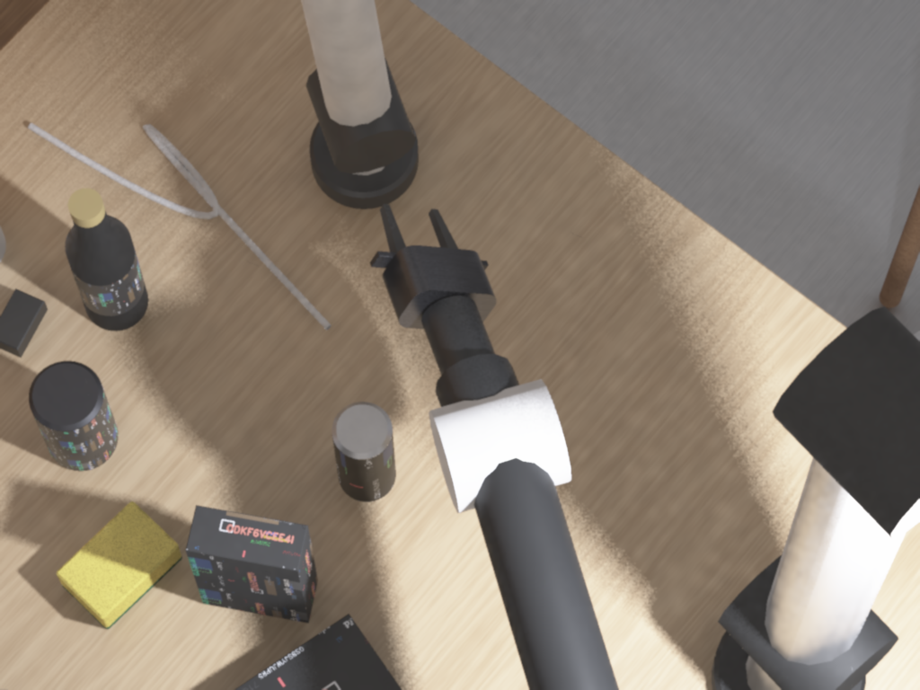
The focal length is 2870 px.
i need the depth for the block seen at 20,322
Approximately 8.7 ft
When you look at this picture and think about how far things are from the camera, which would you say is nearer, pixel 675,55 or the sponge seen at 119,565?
The sponge seen at 119,565
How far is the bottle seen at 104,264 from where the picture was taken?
Approximately 8.3 ft
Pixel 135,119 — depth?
Approximately 9.0 ft
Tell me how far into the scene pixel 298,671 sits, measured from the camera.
Approximately 8.2 ft
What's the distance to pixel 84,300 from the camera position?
Approximately 8.6 ft
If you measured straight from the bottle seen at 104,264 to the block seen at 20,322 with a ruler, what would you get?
Approximately 0.5 ft
